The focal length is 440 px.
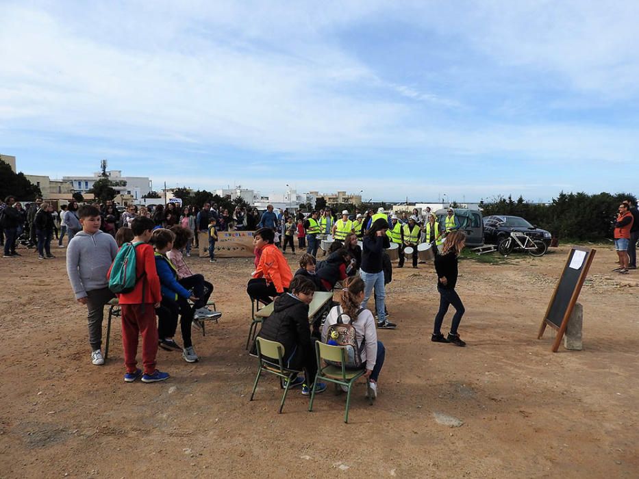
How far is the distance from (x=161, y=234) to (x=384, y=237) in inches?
126

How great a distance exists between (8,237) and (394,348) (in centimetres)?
1274

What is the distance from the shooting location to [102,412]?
13.2ft

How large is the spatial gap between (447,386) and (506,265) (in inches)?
384

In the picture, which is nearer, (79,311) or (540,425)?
(540,425)

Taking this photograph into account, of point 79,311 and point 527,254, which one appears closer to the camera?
point 79,311

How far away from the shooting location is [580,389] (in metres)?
4.60

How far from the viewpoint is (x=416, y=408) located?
13.6 feet

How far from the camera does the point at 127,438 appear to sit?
3.61 m

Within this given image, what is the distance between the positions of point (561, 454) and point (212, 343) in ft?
13.6

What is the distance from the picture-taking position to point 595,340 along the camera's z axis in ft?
20.3

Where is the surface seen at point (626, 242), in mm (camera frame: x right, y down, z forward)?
(8014, 80, 11586)

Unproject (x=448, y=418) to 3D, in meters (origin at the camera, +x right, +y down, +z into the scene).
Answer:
(1.16, 1.60, 3.97)

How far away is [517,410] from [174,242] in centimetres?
427

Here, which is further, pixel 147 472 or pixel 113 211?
pixel 113 211

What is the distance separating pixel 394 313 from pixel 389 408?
3.56 meters

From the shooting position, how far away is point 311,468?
3203 millimetres

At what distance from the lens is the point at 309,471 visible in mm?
3164

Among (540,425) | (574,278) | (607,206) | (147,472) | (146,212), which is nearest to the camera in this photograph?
(147,472)

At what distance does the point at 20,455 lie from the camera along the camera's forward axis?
336 centimetres

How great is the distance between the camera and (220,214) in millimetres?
18234

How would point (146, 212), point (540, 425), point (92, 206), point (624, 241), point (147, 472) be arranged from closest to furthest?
point (147, 472), point (540, 425), point (92, 206), point (624, 241), point (146, 212)

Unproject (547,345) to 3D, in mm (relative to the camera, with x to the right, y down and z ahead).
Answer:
(3083, 1430, 5996)
